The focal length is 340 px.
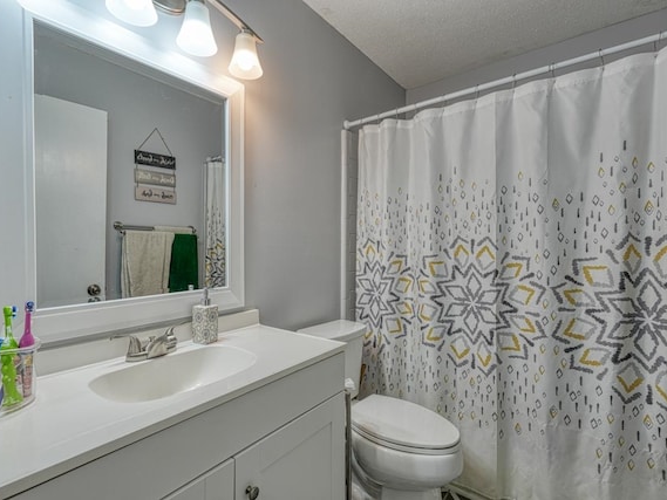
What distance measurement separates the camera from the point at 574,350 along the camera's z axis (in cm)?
140

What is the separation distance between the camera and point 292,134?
163 centimetres

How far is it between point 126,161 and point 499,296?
155 cm

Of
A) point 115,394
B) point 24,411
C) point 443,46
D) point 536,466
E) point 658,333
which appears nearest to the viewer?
point 24,411

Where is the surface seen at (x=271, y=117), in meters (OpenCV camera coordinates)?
(-0.28, -0.60, 1.52)

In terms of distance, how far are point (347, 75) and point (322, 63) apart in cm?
23

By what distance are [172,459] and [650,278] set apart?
1.59m

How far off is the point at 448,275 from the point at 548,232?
45 cm

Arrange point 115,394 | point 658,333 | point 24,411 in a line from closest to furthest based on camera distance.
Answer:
point 24,411 < point 115,394 < point 658,333

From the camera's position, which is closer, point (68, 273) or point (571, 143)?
point (68, 273)

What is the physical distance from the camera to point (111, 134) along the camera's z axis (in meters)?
1.03

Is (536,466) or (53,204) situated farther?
(536,466)

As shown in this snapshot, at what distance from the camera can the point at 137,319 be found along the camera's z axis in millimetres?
1051

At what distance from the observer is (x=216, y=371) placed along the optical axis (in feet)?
3.56

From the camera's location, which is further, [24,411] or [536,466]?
[536,466]

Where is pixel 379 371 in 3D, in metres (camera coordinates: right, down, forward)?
(0.25, 0.69, 1.93)

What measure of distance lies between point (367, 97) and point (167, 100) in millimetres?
1346

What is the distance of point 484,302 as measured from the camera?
1562 millimetres

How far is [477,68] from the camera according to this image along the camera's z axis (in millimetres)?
2337

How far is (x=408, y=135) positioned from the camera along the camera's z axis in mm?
1819

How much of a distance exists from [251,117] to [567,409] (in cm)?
177

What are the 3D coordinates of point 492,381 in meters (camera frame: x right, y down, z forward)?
(0.71, 0.59, 1.55)

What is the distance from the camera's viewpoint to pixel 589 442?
1.37 metres
